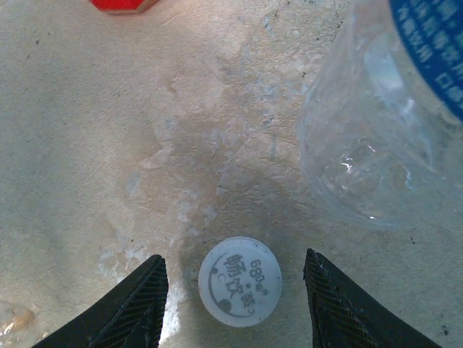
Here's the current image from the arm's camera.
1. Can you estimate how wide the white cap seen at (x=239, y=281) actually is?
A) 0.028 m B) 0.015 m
A) 0.028 m
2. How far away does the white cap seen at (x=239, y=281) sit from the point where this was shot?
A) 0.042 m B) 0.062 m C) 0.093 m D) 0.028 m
C) 0.093 m
